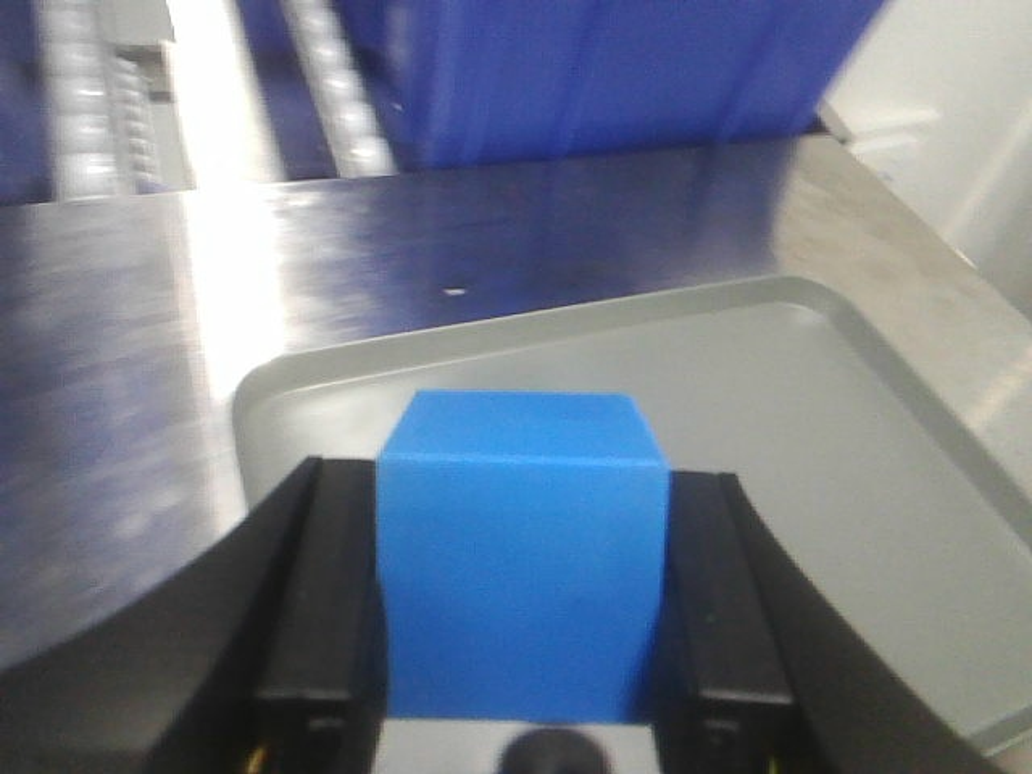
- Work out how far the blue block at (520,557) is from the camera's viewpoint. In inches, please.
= 3.8
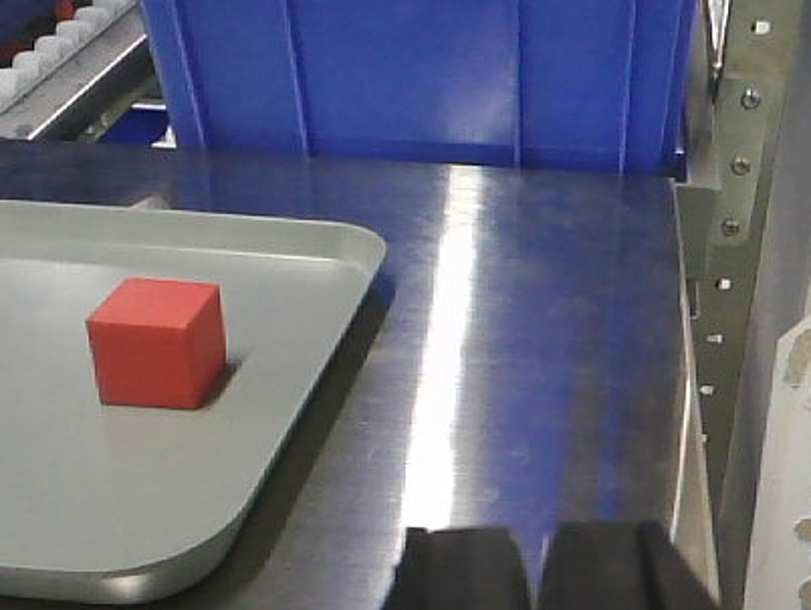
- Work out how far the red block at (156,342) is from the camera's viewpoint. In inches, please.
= 13.9
